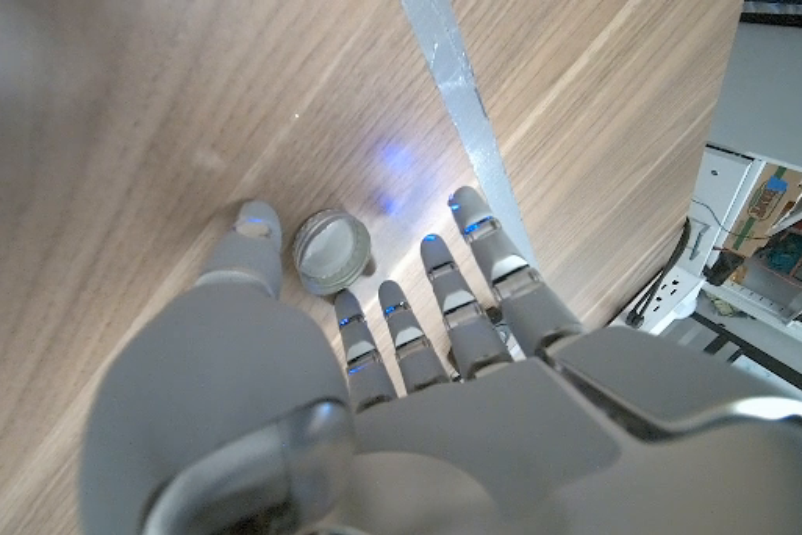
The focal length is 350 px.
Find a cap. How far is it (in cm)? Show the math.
Position in the image: (330, 251)
Endpoints: (296, 268), (368, 233)
Apparent size = sqrt((368 - 296)^2 + (268 - 233)^2) = 80 px
True size ≈ 4.2 cm
Depth = focal length * true size / apparent size = 350 * 4.2 / 80 = 18.4 cm
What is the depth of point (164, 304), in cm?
15.3
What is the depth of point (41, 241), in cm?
11.8
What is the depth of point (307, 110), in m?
0.138
